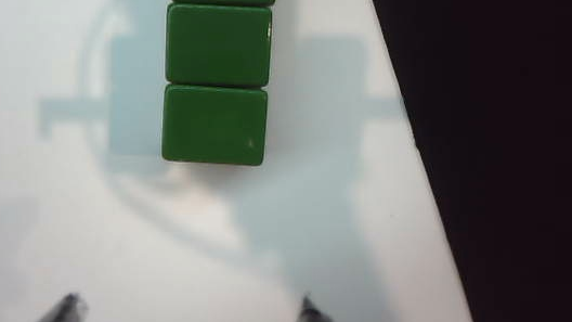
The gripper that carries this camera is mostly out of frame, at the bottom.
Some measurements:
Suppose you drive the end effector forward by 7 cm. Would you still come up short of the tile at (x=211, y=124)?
yep
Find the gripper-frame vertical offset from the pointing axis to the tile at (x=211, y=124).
down by 2.2 cm
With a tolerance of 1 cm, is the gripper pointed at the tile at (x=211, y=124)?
nope
